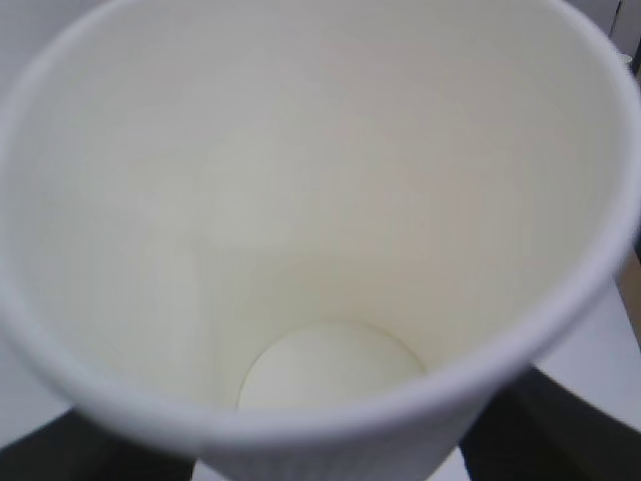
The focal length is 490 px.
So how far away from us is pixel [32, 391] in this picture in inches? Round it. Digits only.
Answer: 12
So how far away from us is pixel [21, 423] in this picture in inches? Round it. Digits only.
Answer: 11
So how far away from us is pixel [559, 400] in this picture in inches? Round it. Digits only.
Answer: 3
